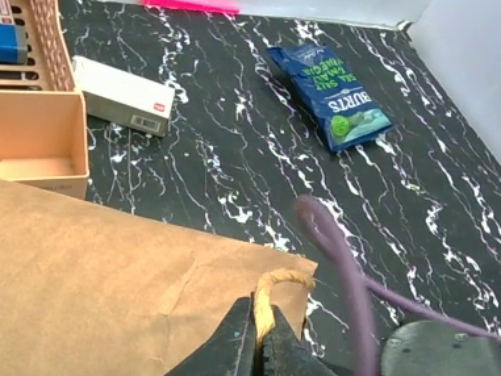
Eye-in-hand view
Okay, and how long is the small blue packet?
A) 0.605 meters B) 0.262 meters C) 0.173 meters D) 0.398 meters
C

